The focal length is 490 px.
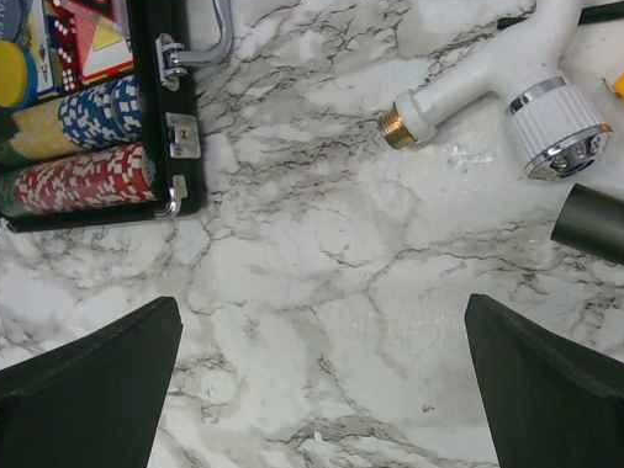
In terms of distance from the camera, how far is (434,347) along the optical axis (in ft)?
0.875

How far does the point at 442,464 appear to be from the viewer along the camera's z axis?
0.891 ft

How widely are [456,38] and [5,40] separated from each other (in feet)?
1.141

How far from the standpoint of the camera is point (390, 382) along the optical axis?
284mm

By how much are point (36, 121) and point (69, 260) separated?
5.24 inches

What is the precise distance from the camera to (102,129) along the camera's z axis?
33.1 centimetres

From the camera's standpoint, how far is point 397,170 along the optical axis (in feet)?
0.879

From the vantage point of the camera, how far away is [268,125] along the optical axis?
0.312 m

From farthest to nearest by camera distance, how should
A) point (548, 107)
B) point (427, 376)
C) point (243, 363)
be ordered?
point (243, 363) > point (427, 376) > point (548, 107)

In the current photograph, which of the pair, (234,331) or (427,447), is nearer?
(427,447)

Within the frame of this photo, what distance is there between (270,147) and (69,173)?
0.484 feet

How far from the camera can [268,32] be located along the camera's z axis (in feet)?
0.999

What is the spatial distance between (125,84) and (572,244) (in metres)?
0.276

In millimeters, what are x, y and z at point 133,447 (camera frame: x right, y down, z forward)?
(-42, 51, 116)

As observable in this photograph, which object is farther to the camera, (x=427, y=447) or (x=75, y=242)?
(x=75, y=242)

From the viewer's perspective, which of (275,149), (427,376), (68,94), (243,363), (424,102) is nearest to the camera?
(424,102)

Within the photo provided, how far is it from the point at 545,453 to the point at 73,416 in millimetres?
89

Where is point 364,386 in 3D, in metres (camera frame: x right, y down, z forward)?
(0.032, 0.093, 0.294)

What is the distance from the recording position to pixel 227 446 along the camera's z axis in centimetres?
36.2

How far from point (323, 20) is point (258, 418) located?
10.46 inches

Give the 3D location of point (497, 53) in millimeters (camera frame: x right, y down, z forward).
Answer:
(83, -81, 213)

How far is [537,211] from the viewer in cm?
23.1

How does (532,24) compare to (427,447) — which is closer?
(532,24)
